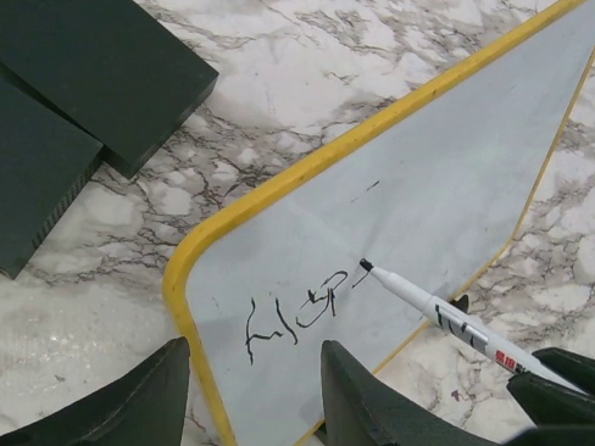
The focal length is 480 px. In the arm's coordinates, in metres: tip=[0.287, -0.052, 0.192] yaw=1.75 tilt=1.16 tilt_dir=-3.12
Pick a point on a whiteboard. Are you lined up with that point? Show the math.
Whiteboard: at (265, 284)
Going straight down, the gripper lands at: (224, 364)
Error right in the image ≈ 0.009 m
Error up in the image ≈ 0.028 m
Image right, in the arm's axes = (cos(yaw), sin(yaw)) = (cos(1.75), sin(1.75)) = (-0.178, 0.984)
Image up, in the arm's axes = (-sin(yaw), cos(yaw)) = (-0.984, -0.178)
Move = error right * image right + error up * image up = 0.009 * (-0.178, 0.984) + 0.028 * (-0.984, -0.178) = (-0.029, 0.004) m
New position = tip + move = (0.287, -0.052) + (-0.029, 0.004) = (0.258, -0.048) m
Length of the move = sqrt((-0.029)^2 + 0.004^2) = 0.029 m
Lined up (within 0.02 m)? 0.029 >= 0.02, so no
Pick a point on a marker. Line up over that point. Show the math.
Marker: at (468, 328)
Going straight down, the gripper lands at: (224, 364)
Error right in the image ≈ 0.094 m
Error up in the image ≈ 0.014 m
Image right, in the arm's axes = (cos(yaw), sin(yaw)) = (cos(1.75), sin(1.75)) = (-0.178, 0.984)
Image up, in the arm's axes = (-sin(yaw), cos(yaw)) = (-0.984, -0.178)
Move = error right * image right + error up * image up = 0.094 * (-0.178, 0.984) + 0.014 * (-0.984, -0.178) = (-0.031, 0.090) m
New position = tip + move = (0.287, -0.052) + (-0.031, 0.090) = (0.256, 0.038) m
Length of the move = sqrt((-0.031)^2 + 0.090^2) = 0.095 m
Lined up already (within 0.02 m)? 0.095 >= 0.02, so no
